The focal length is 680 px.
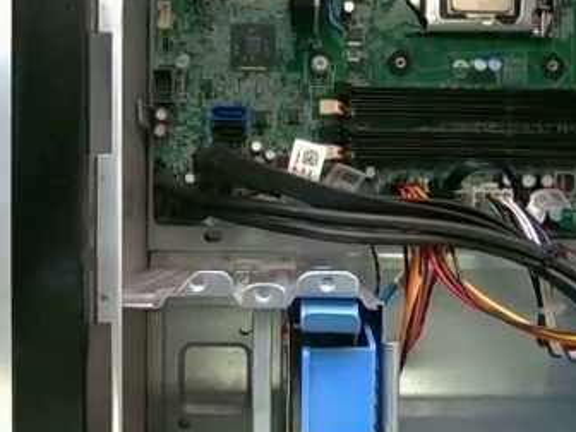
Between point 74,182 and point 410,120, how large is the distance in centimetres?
19.3

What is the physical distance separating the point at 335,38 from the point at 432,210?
0.358 feet

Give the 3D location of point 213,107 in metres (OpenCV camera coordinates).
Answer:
(-0.035, -0.051, 0.323)

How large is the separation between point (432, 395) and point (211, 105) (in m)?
0.184

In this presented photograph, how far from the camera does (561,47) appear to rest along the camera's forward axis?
0.330 metres

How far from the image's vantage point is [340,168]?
0.876ft

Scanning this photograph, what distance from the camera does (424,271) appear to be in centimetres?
27.2

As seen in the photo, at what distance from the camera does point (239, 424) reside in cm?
34.3

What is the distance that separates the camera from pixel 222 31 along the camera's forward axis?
12.95 inches

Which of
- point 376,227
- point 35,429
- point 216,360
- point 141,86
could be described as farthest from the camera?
point 216,360

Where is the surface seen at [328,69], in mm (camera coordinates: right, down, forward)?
(19, -70, 329)

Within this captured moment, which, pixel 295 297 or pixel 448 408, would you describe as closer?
pixel 295 297

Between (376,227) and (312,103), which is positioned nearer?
(376,227)

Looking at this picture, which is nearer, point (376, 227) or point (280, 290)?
point (280, 290)

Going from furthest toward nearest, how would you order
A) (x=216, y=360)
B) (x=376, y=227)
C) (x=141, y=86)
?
(x=216, y=360) → (x=141, y=86) → (x=376, y=227)

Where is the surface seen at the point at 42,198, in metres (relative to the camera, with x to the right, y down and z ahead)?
(-0.062, -0.004, 0.172)

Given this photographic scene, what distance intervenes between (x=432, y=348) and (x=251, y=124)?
0.147m

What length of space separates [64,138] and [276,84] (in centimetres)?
17.0

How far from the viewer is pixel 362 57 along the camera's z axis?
32.9 centimetres

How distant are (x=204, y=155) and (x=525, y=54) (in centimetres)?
16.4

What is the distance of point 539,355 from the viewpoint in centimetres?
34.7

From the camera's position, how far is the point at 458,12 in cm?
32.6

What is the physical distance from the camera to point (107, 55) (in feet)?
0.584
